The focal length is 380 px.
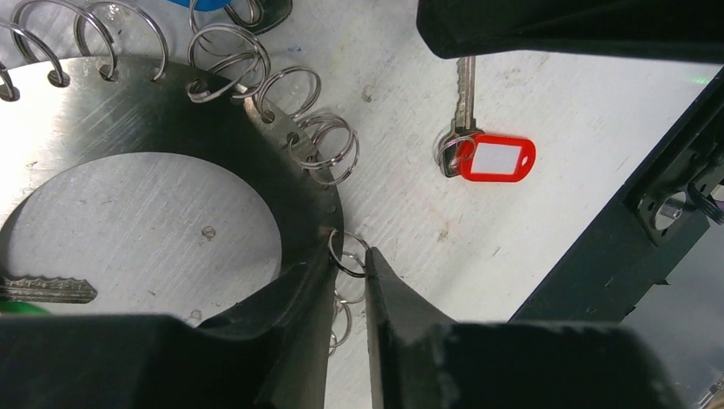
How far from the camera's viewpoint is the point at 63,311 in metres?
0.13

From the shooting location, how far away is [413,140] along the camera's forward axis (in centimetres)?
15.8

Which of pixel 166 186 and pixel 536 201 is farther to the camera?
pixel 536 201

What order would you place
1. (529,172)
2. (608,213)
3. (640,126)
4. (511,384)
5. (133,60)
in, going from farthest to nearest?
(608,213) → (640,126) → (529,172) → (133,60) → (511,384)

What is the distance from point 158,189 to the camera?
12.4 centimetres

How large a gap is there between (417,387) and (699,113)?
0.985 ft

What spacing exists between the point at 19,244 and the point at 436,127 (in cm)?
15.1

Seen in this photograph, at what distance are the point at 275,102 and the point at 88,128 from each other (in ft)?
0.18

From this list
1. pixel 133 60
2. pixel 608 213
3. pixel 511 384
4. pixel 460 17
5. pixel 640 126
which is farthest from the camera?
pixel 608 213

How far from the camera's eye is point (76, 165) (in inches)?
4.39

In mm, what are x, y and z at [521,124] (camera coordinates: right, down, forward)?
(76, -38, 179)

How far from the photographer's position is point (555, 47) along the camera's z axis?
7.3cm

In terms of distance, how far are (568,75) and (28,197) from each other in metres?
0.22

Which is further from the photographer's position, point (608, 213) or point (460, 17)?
point (608, 213)

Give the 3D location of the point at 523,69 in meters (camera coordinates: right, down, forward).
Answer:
(0.071, -0.060, 0.166)

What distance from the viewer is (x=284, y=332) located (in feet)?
0.22

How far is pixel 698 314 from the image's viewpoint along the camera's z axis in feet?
1.25

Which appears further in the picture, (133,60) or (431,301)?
(431,301)

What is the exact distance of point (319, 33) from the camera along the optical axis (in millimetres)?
125

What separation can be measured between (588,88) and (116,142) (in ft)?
0.68

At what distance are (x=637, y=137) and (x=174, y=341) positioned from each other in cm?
26.5

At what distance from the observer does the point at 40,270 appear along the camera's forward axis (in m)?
0.12

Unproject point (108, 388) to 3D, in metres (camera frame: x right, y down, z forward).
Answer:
(-0.020, 0.015, 0.029)
